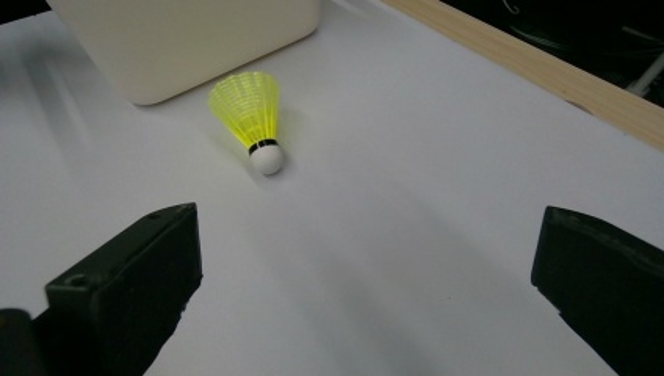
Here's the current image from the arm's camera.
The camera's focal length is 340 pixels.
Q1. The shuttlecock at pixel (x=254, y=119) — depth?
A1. 28.3 centimeters

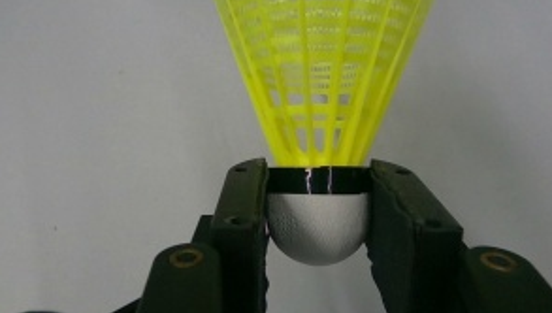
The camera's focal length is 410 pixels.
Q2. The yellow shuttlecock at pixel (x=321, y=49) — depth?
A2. 7.2 centimeters

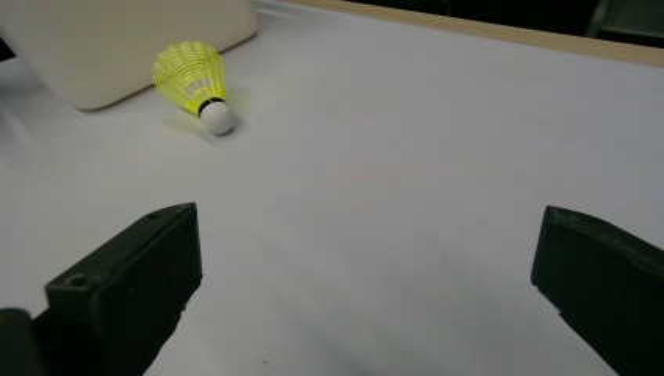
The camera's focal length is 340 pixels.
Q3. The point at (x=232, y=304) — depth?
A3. 17.8 centimeters

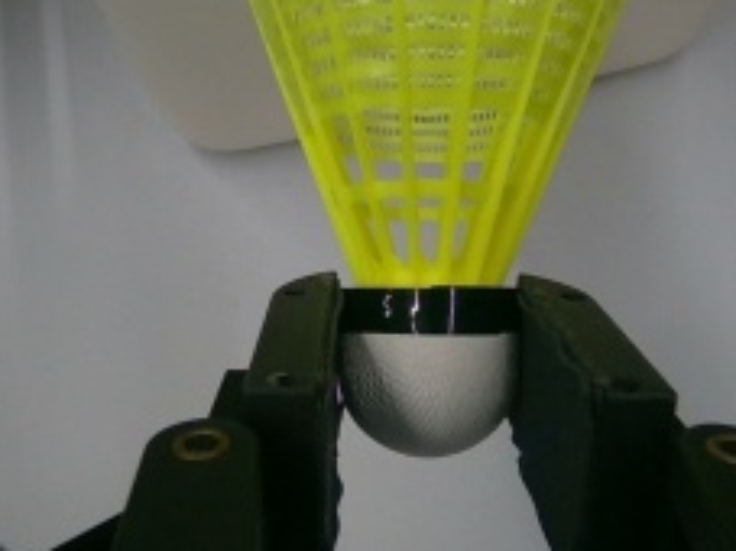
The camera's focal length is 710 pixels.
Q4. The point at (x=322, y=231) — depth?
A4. 29.3 centimeters

